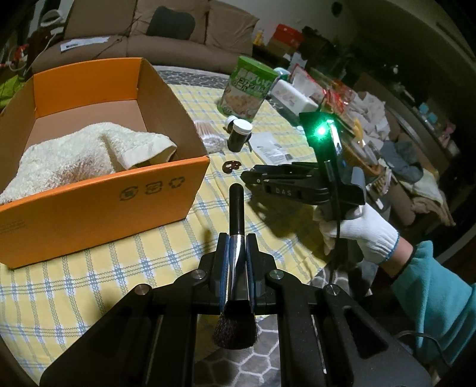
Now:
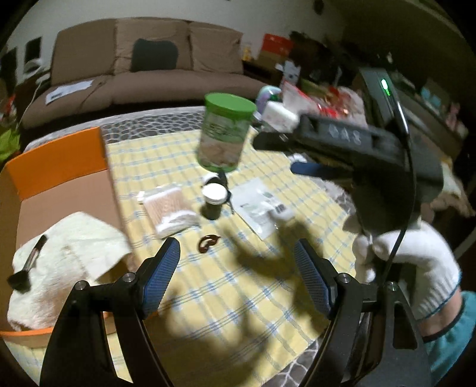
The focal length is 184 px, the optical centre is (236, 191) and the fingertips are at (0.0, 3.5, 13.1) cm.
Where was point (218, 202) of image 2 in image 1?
[246, 132]
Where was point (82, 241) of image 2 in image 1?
[122, 132]
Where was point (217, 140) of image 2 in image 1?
[243, 92]
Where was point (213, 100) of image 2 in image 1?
[245, 59]
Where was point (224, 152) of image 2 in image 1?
[246, 104]
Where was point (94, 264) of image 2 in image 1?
[133, 151]
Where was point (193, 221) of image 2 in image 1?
[219, 147]
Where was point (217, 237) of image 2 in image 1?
[239, 163]
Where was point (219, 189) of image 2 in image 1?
[246, 123]
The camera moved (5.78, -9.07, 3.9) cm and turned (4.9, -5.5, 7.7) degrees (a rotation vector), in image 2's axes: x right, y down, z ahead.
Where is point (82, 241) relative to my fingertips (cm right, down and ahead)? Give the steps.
Match in image 1: (122, 132)
Lens distortion: too large to triangulate
Depth ~ 15.1 cm
Right of the camera ~ -17.8 cm
Down from the camera ~ 5.8 cm
Offset = (right, down, depth) - fingertips = (-17.8, 5.8, 15.1) - (0.0, 3.5, 13.1) = (-17.8, 2.3, 2.0) cm
Would closing now pinch that exact spot? no
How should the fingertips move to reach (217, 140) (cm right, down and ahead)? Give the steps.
Match in image 1: (243, 92)
Lens distortion: large, but it has little effect on this depth
Without the rotation = (243, 92) rotated by (-4.9, 5.5, -7.7) degrees = (248, 110)
Disparity in x = 248 - 217 = 31 px
Pixels from centre = 248 - 236 = 12 px
Depth = (focal length * move right - pixels from centre * move ahead) / disparity = (184 * 5.78 - 12 * 3.9) / 31 = (1063.52 - 46.8) / 31 = 1016.72 / 31 = 32.8 cm
Right of the camera ~ -3.5 cm
Down from the camera ~ -9.4 cm
Offset = (right, down, depth) - fingertips = (-3.5, -9.4, 32.8) - (0.0, 3.5, 13.1) = (-3.5, -12.9, 19.7) cm
Would closing now pinch that exact spot? no
